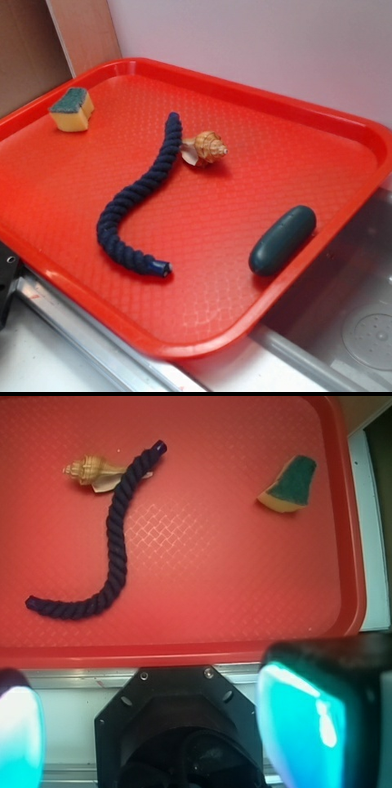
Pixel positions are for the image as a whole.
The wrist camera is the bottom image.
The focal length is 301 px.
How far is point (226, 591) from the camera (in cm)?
29.4
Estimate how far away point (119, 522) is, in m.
0.290
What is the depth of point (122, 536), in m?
0.292
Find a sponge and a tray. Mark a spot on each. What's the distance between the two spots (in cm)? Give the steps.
Sponge: pixel (290, 484), depth ≈ 29.1 cm
Tray: pixel (241, 632), depth ≈ 29.1 cm
Difference across the image ≈ 15.4 cm
Depth difference = 29.1 − 29.1 = 0.0 cm
Total distance = √(difference across the image² + depth difference²) = √(15.4² + 0.0²) = 15.4 cm
